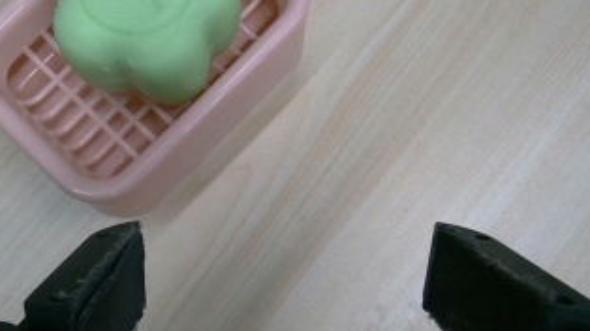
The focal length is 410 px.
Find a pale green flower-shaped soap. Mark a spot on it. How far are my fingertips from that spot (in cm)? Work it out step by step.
Where the fingertips would meet: pixel (284, 249), depth ~ 11.4 cm
Pale green flower-shaped soap: pixel (139, 42), depth ~ 13.0 cm
Forward = object depth - fingertip depth = 13.0 - 11.4 = 1.6 cm
Right of the fingertips ~ -4.5 cm
Down from the fingertips ~ -6.5 cm
Distance = sqrt(forward**2 + right**2 + down**2) = sqrt(1.6**2 + (-4.5)**2 + (-6.5)**2) = 8.1 cm
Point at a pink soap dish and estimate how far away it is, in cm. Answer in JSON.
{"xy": [115, 145], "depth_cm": 16.4}
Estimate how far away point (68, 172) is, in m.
0.145
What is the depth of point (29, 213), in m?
0.175
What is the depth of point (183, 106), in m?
0.160
